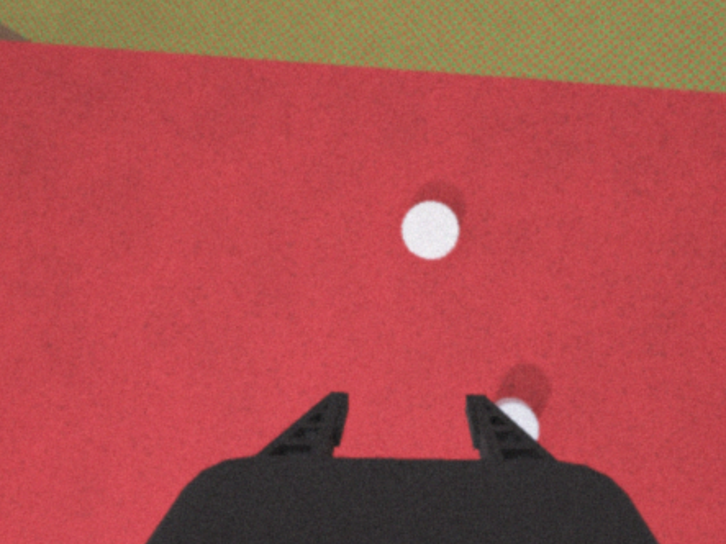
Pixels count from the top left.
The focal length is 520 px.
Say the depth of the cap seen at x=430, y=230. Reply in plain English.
Maybe 18 inches.
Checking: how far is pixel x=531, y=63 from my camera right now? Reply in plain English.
The depth is 54 inches.
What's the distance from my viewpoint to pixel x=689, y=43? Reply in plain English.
50 inches or so.
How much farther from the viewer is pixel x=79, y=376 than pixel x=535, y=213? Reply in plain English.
Roughly 3 inches farther from the camera.
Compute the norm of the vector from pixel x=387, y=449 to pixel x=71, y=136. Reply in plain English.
I'd say 18 inches.
